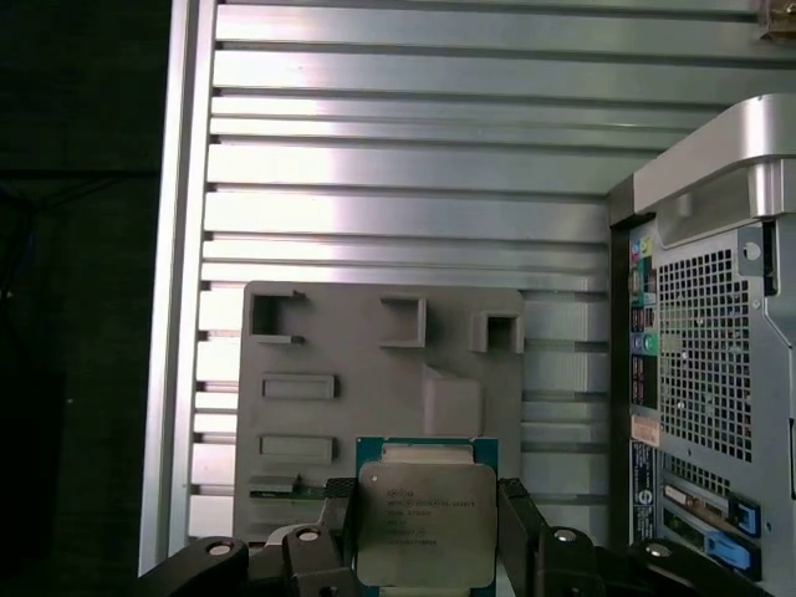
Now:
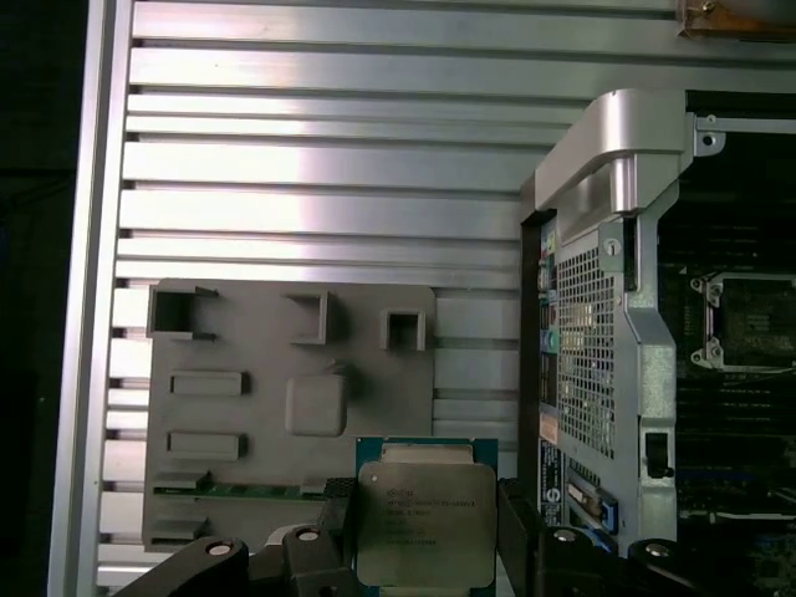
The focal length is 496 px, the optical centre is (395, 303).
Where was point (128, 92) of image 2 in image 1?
[212, 95]
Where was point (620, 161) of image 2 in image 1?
[761, 165]
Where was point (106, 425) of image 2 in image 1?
[193, 429]
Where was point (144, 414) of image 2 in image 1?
[231, 417]
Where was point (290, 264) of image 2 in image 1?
[379, 266]
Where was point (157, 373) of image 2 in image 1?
[245, 376]
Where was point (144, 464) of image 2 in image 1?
[234, 467]
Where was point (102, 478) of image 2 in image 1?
[190, 481]
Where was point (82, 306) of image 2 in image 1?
[168, 309]
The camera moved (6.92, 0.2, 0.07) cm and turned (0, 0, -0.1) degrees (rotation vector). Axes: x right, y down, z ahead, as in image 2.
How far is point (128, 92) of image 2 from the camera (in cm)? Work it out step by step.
In image 1: (212, 95)
Lens distortion: small
With the camera's turn undone = (212, 95) rotated by (0, 0, 0.1) degrees = (212, 95)
Parallax in x = 212 - 128 = 84 px
Pixels from centre = 212 - 395 = -183 px
Depth = (focal length * move right - pixels from centre * move ahead) / parallax = (496 * 6.92 - (-183) * 0.07) / 84 = (3432.32 - (-12.81)) / 84 = 3445.13 / 84 = 41.0 cm
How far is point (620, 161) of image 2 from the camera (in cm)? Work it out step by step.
In image 1: (761, 165)
Lens distortion: small
With the camera's turn undone = (761, 165) rotated by (0, 0, 0.1) degrees = (761, 166)
Parallax in x = 761 - 620 = 141 px
Pixels from centre = 761 - 395 = 366 px
Depth = (focal length * move right - pixels from centre * move ahead) / parallax = (496 * 6.92 - 366 * 0.07) / 141 = (3432.32 - 25.62) / 141 = 3406.7 / 141 = 24.2 cm
